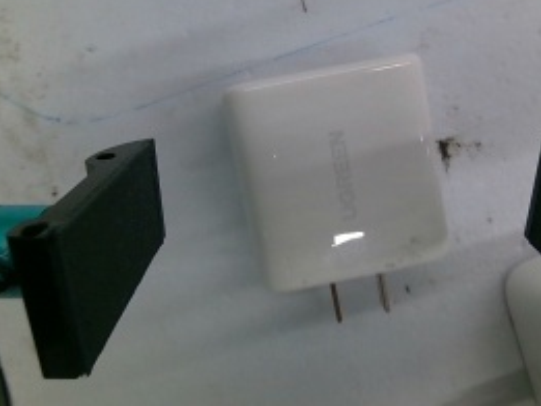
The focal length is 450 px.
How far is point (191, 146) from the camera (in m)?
0.126
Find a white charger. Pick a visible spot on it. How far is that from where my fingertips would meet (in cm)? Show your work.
Where the fingertips would meet: at (343, 187), depth ≈ 11.4 cm
White charger: at (336, 160), depth ≈ 10.1 cm
Forward = object depth − fingertip depth = 10.1 − 11.4 = -1.3 cm
Right of the fingertips ≈ -0.2 cm
Down from the fingertips ≈ -0.7 cm
Distance = √(forward² + right² + down²) = √((-1.3)² + (-0.2)² + (-0.7)²) = 1.5 cm
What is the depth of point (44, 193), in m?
0.125
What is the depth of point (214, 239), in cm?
12.9
